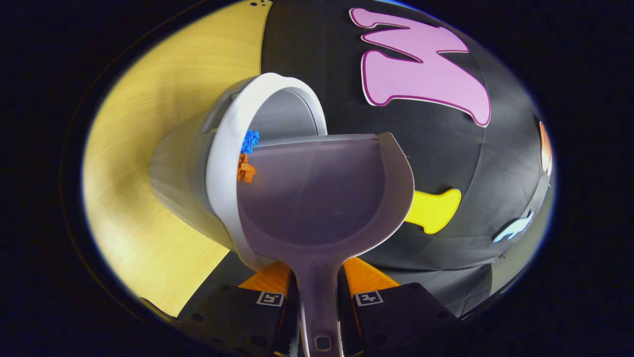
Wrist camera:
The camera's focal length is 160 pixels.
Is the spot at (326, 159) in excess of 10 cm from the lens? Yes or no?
yes
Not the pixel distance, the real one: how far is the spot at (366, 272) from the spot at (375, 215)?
about 6.9 cm
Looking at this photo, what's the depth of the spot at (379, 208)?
about 14.9 cm
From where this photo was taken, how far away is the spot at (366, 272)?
about 9.1 cm
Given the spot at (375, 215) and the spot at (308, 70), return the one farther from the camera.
the spot at (308, 70)
